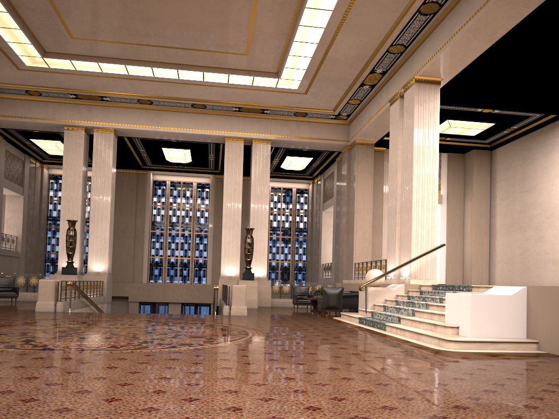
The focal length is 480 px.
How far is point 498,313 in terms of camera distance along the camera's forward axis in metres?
7.33

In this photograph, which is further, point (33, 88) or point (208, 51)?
point (33, 88)

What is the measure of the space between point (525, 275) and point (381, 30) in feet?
32.2

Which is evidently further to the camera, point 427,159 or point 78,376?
point 427,159

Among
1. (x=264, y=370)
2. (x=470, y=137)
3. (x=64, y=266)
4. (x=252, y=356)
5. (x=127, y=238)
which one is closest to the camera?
(x=264, y=370)

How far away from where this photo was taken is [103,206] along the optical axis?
17723mm

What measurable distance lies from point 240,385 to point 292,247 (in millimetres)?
21913

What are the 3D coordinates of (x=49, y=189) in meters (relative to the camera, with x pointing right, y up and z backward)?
(-11.54, 0.96, -24.63)

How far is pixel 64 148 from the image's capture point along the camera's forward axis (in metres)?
17.8

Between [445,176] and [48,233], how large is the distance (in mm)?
18963

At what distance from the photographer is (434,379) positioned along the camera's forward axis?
15.0 ft

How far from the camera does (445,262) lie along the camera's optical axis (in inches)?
760

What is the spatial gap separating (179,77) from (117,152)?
696cm

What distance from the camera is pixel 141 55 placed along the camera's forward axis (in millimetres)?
14822

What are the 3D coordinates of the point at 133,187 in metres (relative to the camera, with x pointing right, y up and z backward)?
(-7.32, 1.07, -24.58)

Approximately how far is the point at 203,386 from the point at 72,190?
1547 centimetres

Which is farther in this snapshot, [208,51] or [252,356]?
[208,51]

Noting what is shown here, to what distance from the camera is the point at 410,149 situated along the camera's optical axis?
12.9 m

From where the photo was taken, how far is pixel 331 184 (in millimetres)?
22565

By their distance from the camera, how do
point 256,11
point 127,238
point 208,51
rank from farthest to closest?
1. point 127,238
2. point 208,51
3. point 256,11

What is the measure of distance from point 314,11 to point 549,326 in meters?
8.72

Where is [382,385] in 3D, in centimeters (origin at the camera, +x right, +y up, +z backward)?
(92, -158, -420)

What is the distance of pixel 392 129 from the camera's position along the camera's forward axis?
14400 mm
